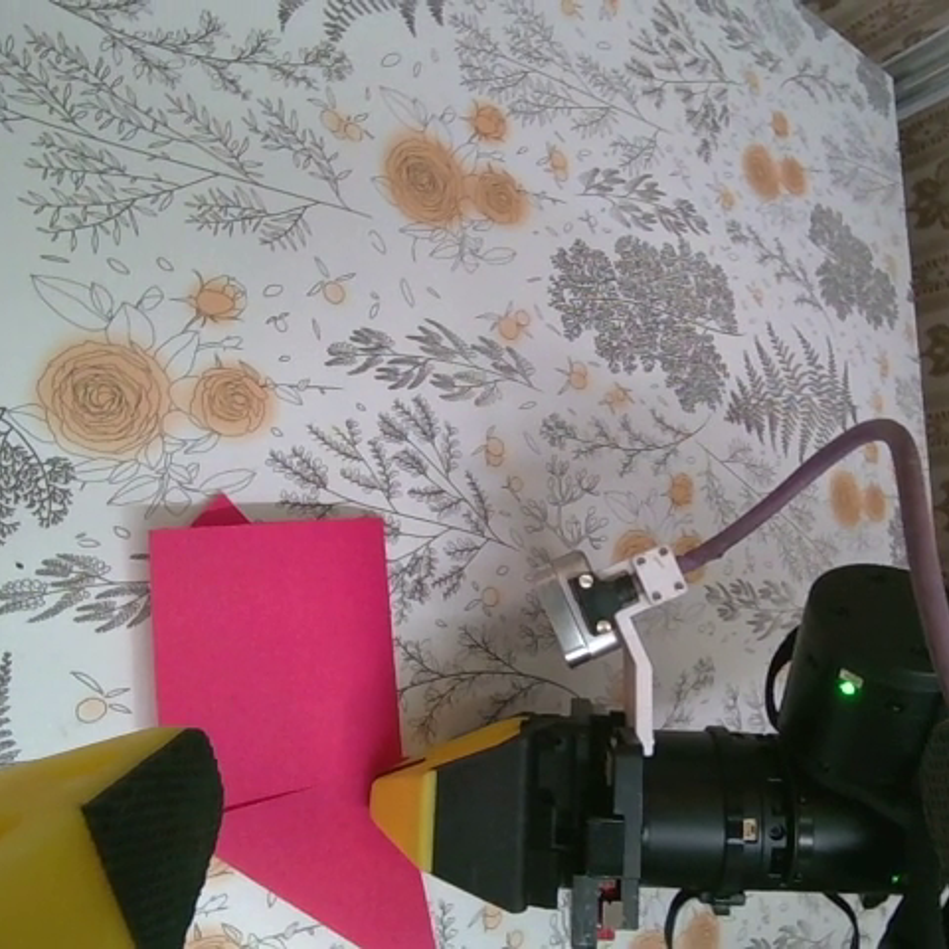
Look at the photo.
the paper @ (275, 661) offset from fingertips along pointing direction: 152mm
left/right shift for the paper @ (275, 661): left 104mm
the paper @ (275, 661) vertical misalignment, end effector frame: down 111mm
